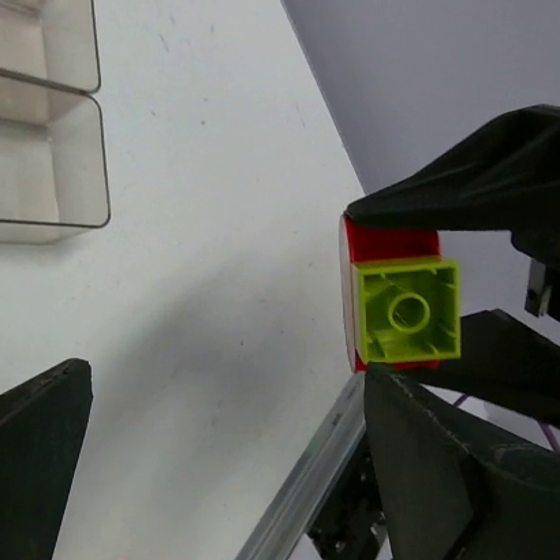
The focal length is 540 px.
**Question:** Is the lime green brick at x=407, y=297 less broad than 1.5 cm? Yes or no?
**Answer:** no

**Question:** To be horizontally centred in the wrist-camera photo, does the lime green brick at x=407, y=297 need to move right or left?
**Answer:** left

